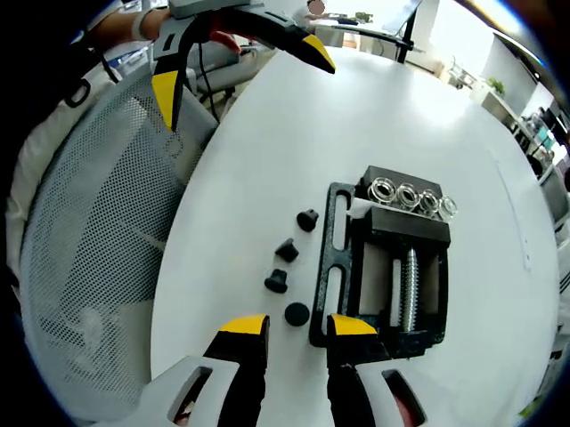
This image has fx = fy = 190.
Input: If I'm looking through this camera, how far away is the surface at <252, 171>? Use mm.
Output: 199
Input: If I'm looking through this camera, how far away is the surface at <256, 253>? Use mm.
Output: 164
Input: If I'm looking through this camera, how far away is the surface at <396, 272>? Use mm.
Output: 129
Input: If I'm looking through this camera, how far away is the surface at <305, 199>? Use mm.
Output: 184
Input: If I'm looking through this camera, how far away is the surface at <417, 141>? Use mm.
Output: 222
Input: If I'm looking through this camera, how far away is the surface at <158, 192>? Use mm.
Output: 194
